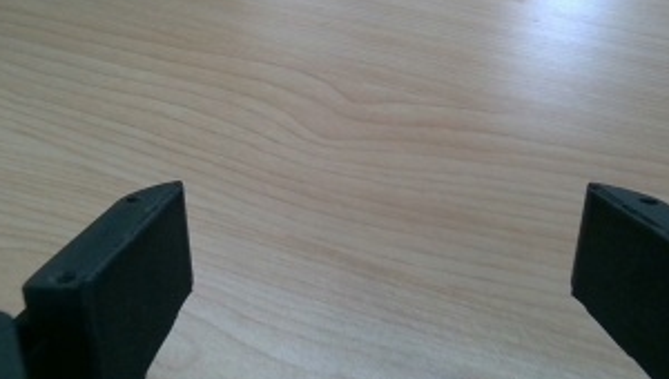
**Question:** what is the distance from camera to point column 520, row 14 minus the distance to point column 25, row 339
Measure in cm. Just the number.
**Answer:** 18.7

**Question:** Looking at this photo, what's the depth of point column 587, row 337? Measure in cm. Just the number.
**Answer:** 14.1

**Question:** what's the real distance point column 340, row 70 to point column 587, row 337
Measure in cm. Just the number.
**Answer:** 14.8

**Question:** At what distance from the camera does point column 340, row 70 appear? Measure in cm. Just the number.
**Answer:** 22.5

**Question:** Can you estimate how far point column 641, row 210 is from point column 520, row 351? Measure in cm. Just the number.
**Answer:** 7.1

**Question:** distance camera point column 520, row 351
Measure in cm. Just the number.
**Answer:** 13.9

